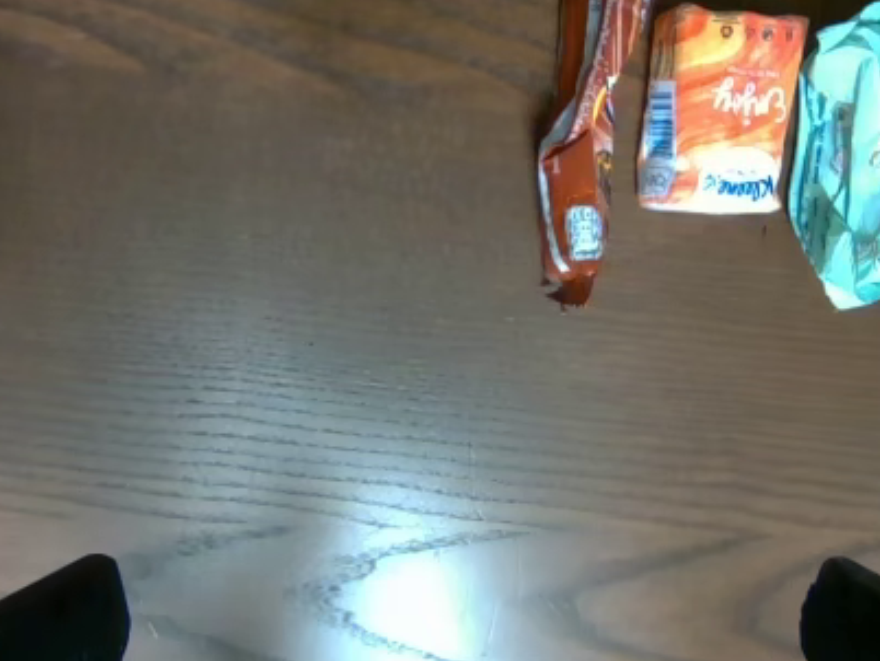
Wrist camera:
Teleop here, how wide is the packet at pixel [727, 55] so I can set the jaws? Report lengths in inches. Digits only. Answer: 2.1
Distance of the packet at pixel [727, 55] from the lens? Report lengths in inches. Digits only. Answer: 10.1
